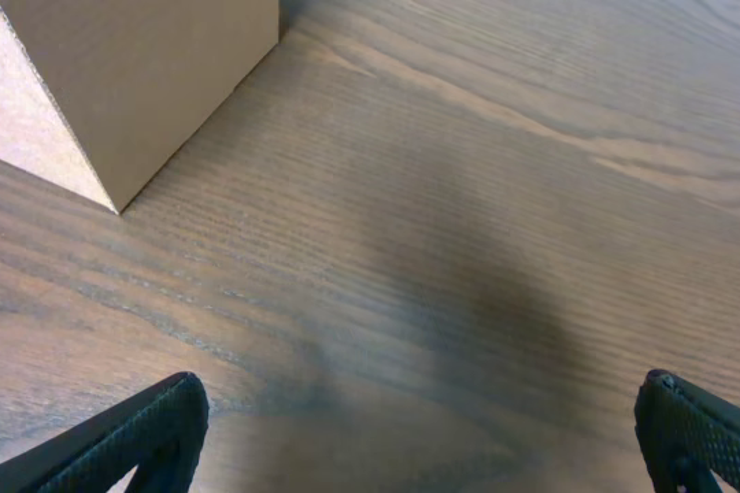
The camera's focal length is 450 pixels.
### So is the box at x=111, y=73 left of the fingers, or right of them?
left

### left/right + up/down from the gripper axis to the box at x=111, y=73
left: 10.5 cm, up: 6.2 cm

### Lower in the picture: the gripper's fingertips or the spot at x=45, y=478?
the spot at x=45, y=478

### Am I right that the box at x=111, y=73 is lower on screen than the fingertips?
no

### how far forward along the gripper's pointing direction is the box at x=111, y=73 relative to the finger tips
8.9 cm

